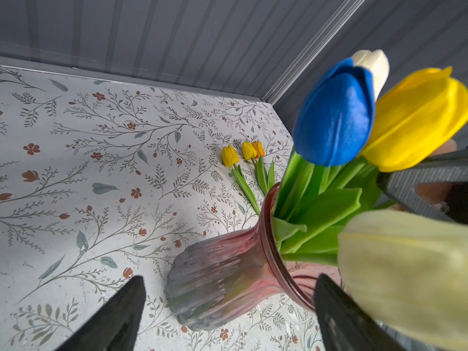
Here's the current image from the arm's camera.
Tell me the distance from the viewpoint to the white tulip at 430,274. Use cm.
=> It's roughly 5.0 centimeters from the lens.
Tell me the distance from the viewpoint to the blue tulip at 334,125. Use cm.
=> It's roughly 8.2 centimeters from the lens.
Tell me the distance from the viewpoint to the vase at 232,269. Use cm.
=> It's roughly 19.7 centimeters from the lens.
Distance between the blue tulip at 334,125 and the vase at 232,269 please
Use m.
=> Straight line: 0.162 meters.
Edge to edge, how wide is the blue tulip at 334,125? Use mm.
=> Around 29 millimeters across.
